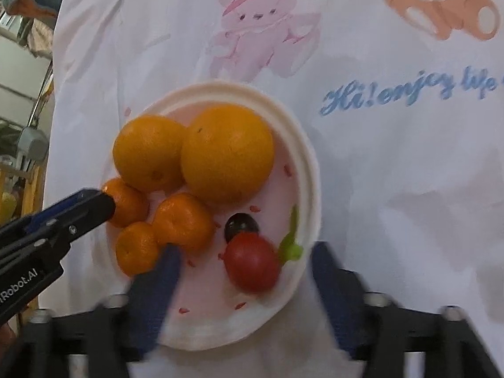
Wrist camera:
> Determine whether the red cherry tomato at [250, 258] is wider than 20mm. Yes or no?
Yes.
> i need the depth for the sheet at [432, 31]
Roughly 140mm.
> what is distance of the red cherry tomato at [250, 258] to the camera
Roughly 137mm.
